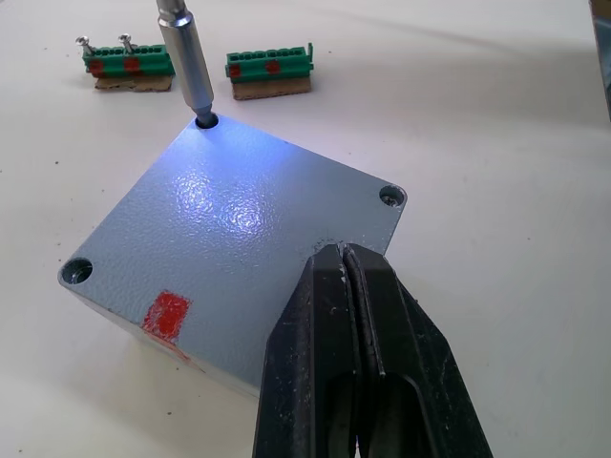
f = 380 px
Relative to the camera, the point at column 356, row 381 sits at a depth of 2.4 inches.
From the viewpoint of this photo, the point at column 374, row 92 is 8.8 inches away.
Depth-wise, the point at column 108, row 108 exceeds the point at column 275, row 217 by 3.9 inches.
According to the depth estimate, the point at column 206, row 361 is 3.6 inches from the camera.
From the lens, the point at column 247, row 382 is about 3.5 inches away.
